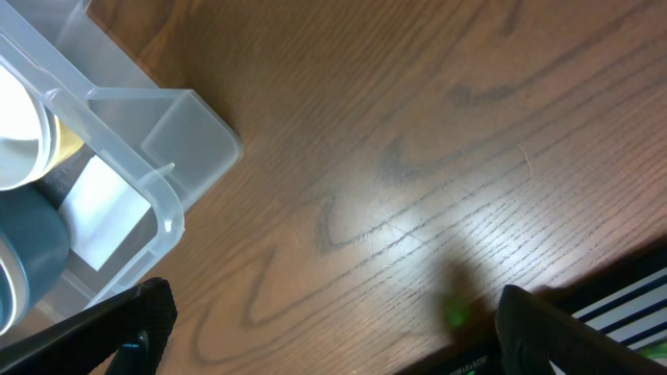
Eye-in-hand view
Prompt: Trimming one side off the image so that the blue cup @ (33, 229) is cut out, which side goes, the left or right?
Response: left

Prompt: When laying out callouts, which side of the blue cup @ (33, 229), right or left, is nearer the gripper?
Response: right

